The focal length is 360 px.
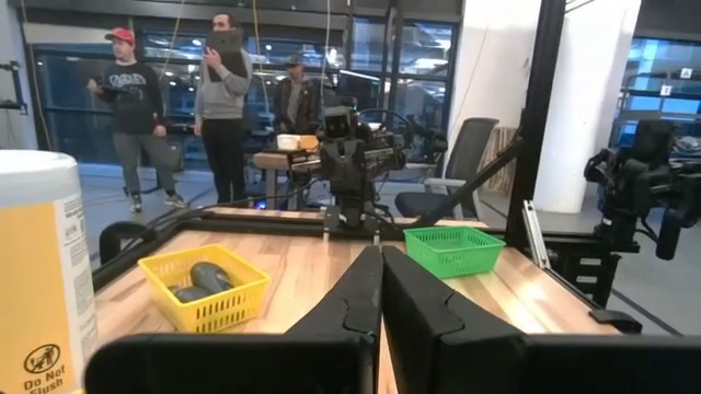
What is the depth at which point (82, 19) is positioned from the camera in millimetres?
3866

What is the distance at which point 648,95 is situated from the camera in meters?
4.02

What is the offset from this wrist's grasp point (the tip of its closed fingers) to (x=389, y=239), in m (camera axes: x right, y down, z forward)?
(0.069, 0.065, 0.665)

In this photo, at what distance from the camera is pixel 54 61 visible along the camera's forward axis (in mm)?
3943

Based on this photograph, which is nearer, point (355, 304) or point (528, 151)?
point (355, 304)

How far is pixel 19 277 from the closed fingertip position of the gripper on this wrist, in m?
0.30

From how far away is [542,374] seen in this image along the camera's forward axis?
0.117ft

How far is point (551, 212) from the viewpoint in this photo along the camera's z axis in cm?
385.7

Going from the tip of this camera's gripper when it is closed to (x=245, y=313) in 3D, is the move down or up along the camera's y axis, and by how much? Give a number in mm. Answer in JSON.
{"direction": "down", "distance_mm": 122}

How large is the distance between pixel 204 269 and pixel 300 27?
4011 mm

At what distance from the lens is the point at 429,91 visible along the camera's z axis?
13.934 feet

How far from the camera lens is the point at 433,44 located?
4148mm

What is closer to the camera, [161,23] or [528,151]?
[528,151]

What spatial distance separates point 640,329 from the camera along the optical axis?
49.3cm

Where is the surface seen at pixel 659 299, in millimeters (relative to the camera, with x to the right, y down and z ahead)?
(1957, 630, 2236)

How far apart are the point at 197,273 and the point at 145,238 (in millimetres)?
223

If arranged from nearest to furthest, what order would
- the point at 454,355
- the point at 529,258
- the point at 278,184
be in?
the point at 454,355
the point at 529,258
the point at 278,184

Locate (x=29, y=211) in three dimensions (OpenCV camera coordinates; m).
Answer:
(-0.239, 0.008, 0.259)

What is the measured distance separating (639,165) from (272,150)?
182.8 cm

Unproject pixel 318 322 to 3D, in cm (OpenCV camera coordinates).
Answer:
(-0.6, 2.1, 6.1)

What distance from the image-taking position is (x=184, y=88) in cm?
406.0

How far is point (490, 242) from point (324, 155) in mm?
350

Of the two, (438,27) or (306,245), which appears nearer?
(306,245)

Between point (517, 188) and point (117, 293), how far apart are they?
29.25 inches

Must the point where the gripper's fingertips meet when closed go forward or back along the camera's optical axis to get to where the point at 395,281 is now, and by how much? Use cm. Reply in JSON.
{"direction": "back", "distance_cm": 2.7}

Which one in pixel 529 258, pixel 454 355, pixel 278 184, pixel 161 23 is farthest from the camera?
pixel 161 23

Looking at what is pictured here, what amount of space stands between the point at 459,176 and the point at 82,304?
1987 mm
